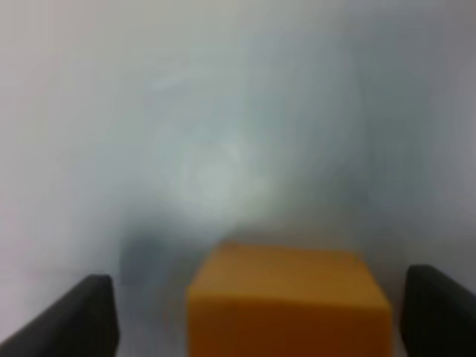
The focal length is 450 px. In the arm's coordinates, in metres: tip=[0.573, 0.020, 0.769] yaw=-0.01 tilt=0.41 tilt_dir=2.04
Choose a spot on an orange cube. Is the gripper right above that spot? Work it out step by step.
Orange cube: pixel (289, 305)
Spot straight below the gripper: (248, 291)
Offset right in the picture ≈ 0.012 m
Offset up in the picture ≈ 0.005 m (as if seen from straight overhead; perspective puts the point's pixel below the landing spot)
Picture right, in the arm's axes = (cos(yaw), sin(yaw)) = (cos(-0.01), sin(-0.01)) = (1.000, -0.010)
Picture up, in the arm's axes = (-sin(yaw), cos(yaw)) = (0.010, 1.000)
Move = offset right × picture right + offset up × picture up = 0.012 × (1.000, -0.010) + 0.005 × (0.010, 1.000) = (0.012, 0.005) m
Goal = tip + move = (0.573, 0.020) + (0.012, 0.005) = (0.585, 0.025) m
Length of the move = √(0.012² + 0.005²) = 0.013 m
Lined up (within 0.02 m)? 0.013 < 0.02, so yes
